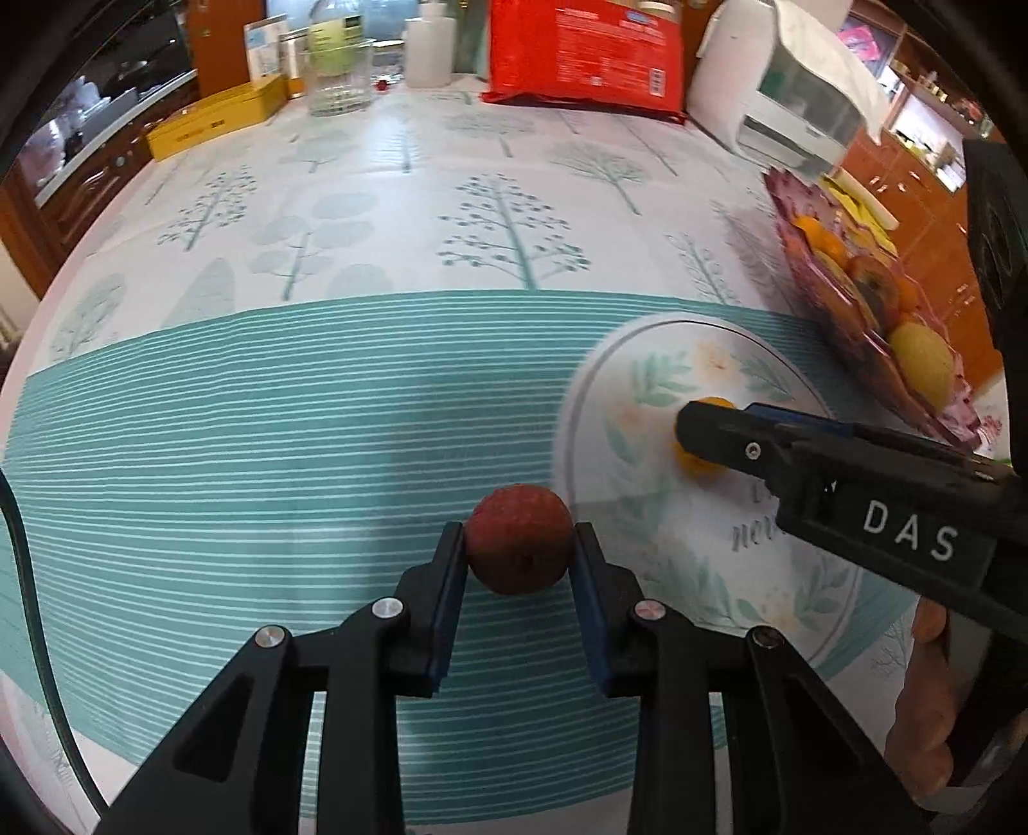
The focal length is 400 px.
(1) Which horizontal direction does the teal placemat at 216,480 take toward the dark round fruit at 519,534 in this image, right or left? Answer in JSON.
Solution: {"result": "right"}
(2) Is the width of the dark round fruit at 519,534 small enough for fingers that open to 5 centimetres? Answer in JSON.
Solution: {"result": true}
